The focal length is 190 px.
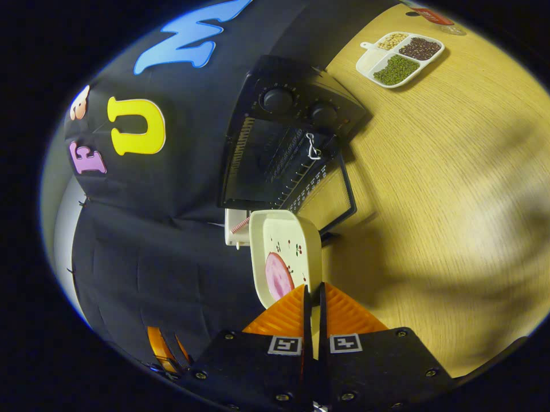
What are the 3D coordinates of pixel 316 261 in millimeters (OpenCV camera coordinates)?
(31, 49, 132)

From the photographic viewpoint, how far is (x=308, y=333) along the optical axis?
7.3 centimetres

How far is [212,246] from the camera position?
120.1 cm

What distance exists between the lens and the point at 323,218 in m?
0.331

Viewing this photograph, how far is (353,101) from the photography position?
196mm

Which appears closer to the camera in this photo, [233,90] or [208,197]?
[233,90]

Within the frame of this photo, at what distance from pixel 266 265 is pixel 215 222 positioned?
2.884ft

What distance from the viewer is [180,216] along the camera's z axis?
1.010 m

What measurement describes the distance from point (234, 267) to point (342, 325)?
4.094 ft

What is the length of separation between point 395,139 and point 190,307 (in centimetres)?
135.3

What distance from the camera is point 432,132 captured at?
12.7 cm

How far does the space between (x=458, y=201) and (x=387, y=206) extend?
0.309 feet

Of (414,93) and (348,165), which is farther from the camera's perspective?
(348,165)

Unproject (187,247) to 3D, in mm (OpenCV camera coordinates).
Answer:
(-649, 328, 1200)

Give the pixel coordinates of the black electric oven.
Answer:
(286, 143)

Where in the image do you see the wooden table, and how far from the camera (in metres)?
(459,200), 0.103 metres

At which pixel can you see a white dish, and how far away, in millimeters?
(286, 246), 183 millimeters

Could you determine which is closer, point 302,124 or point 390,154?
point 390,154

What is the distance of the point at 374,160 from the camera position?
8.55 inches

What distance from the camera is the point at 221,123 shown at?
23.09 inches
